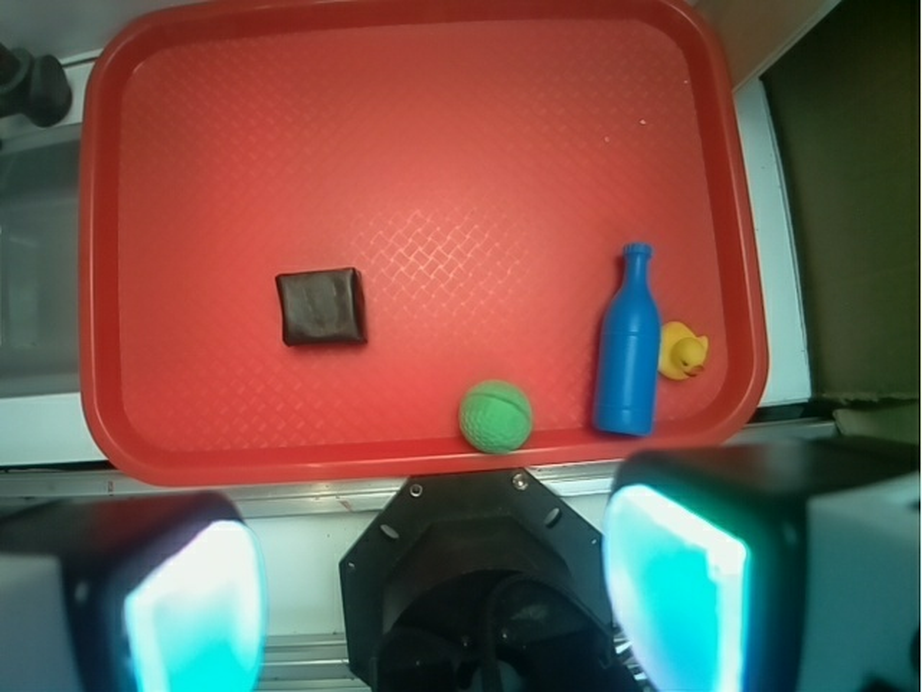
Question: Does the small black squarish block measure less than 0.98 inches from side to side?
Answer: No

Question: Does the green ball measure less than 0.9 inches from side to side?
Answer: No

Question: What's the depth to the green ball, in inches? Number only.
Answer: 10.0

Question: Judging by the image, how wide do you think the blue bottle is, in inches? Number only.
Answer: 1.2

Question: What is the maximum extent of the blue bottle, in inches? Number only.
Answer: 4.4

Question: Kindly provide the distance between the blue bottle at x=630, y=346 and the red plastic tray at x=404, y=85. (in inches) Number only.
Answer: 8.5

